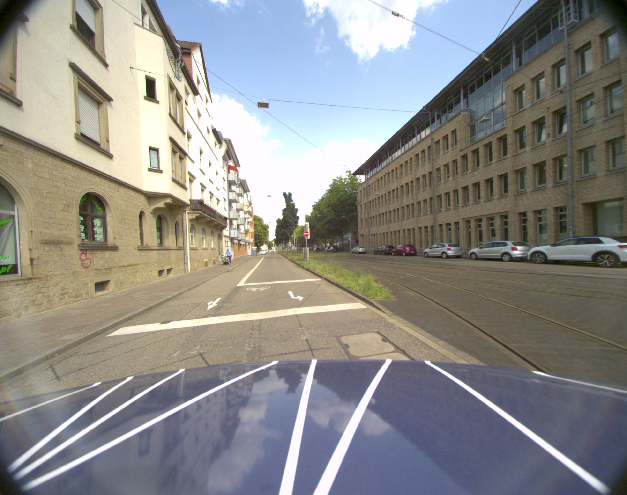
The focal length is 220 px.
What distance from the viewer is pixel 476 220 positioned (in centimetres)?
2199

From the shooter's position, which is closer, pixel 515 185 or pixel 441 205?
pixel 515 185

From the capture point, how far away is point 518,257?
14.3 m

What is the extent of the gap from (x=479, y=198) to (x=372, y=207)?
21.6m

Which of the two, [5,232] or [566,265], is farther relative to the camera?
[566,265]

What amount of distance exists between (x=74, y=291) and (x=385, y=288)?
33.4 feet

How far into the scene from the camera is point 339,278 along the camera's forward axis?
10.2 metres

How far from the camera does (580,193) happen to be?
1439cm

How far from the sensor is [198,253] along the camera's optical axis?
18.8m

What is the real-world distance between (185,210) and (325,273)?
9.68m

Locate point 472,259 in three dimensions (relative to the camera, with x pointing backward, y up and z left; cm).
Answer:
(-1726, -72, -1235)

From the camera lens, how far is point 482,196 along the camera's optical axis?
2087 centimetres

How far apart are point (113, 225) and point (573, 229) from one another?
26.0 meters

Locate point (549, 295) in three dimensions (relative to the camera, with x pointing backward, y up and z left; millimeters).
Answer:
(-6212, -1279, -6636)

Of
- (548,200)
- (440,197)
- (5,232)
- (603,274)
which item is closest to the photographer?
(5,232)

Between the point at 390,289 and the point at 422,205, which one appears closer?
the point at 390,289

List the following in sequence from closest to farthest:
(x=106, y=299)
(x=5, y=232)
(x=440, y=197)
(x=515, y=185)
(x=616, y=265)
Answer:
(x=5, y=232) < (x=106, y=299) < (x=616, y=265) < (x=515, y=185) < (x=440, y=197)

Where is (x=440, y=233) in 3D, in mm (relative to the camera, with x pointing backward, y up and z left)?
(-26740, 2003, -15300)

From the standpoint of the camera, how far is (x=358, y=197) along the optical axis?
50.5m

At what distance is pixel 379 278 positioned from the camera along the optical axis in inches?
407

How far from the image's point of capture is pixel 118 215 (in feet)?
29.9

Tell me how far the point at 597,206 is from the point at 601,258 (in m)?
6.97

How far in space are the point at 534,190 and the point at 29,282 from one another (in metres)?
27.2
